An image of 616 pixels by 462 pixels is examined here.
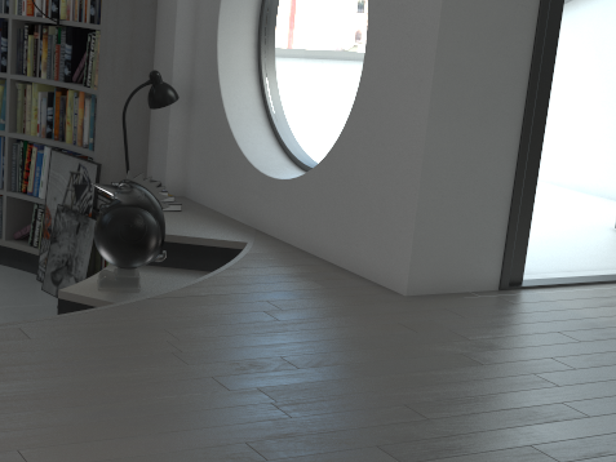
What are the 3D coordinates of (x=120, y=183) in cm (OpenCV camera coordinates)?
(-86, -22, 524)

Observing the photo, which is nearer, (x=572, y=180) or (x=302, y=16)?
(x=572, y=180)

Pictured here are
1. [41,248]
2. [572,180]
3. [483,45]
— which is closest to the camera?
[483,45]

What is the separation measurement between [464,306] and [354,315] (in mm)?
567

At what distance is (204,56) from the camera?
6604mm

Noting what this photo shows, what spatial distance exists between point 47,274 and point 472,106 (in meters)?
3.22

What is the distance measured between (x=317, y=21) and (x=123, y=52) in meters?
26.0

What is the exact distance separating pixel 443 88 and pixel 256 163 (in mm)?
1563

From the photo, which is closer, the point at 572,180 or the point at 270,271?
the point at 270,271

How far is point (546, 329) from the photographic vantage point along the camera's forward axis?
15.5 feet

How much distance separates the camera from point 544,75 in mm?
5190

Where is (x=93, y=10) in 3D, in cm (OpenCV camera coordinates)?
(-128, -131, 681)

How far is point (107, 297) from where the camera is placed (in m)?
5.17

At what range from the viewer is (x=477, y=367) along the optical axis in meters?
4.13

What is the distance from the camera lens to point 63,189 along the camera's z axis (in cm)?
705

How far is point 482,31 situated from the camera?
4.92 metres

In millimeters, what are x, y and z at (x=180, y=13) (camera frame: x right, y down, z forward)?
(-739, -1252, 6615)

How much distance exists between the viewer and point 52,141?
7207 mm

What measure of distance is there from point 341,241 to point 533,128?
1007 mm

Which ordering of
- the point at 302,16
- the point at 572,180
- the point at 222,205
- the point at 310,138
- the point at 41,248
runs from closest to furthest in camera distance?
1. the point at 222,205
2. the point at 41,248
3. the point at 572,180
4. the point at 310,138
5. the point at 302,16

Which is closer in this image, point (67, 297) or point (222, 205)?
point (67, 297)

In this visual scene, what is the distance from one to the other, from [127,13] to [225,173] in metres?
1.17

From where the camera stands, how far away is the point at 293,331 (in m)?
4.34
